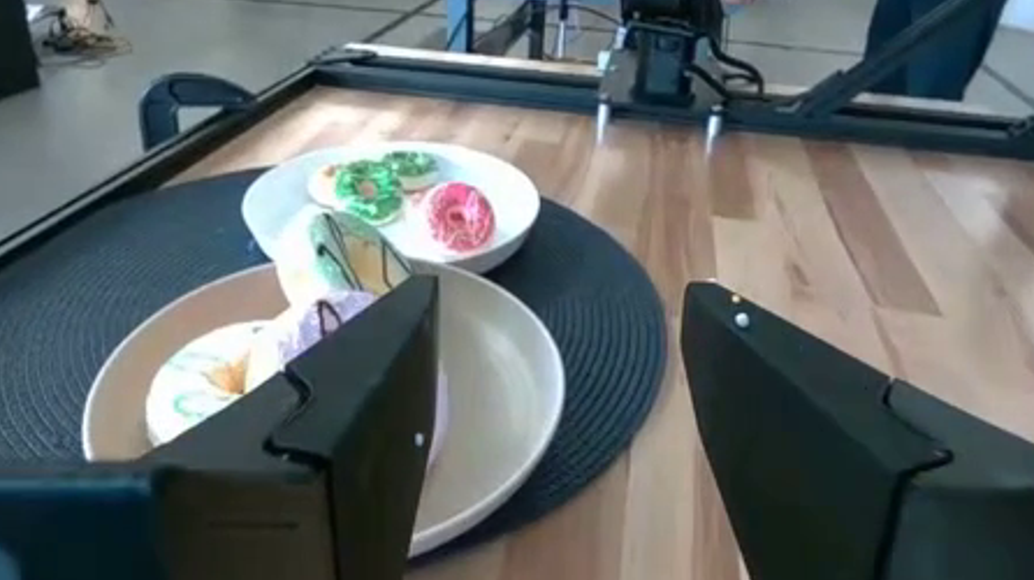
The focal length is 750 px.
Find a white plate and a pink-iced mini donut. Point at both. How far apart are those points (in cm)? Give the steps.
White plate: pixel (279, 196), depth ≈ 52.5 cm
Pink-iced mini donut: pixel (460, 212), depth ≈ 47.8 cm
Gap across the image ≈ 13.0 cm
Depth gap = 52.5 - 47.8 = 4.7 cm
Distance = √(gap across the image² + depth gap²) = √(13.0² + 4.7²) = 13.8 cm
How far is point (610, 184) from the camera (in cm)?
60.8
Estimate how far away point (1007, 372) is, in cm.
40.1
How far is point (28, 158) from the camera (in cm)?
254.4
